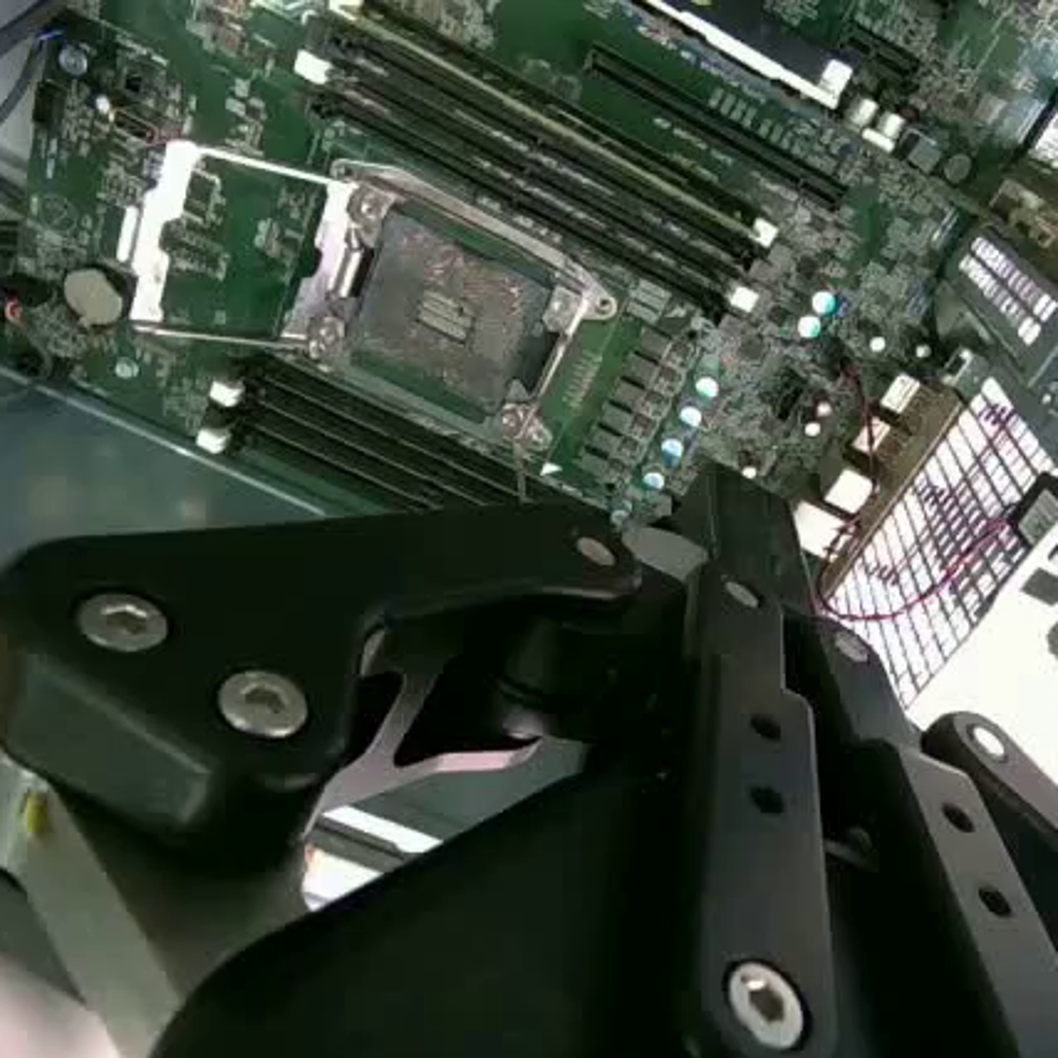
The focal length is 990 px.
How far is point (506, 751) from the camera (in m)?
0.11
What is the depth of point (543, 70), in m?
0.30
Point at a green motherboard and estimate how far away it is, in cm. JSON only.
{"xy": [410, 253], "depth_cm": 33.0}
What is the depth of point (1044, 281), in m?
0.25
